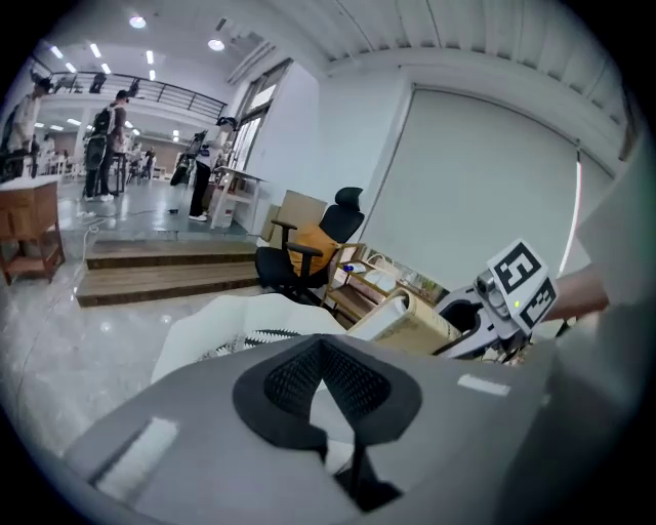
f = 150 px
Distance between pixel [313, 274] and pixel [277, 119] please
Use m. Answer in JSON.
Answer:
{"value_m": 2.6}
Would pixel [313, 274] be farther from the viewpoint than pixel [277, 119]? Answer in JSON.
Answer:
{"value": false}
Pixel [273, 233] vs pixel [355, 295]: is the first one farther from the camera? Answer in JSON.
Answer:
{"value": true}
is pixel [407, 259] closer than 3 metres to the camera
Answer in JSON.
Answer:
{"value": true}
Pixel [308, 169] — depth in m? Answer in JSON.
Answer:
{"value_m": 1.6}
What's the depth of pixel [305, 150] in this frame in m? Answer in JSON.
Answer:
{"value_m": 1.6}
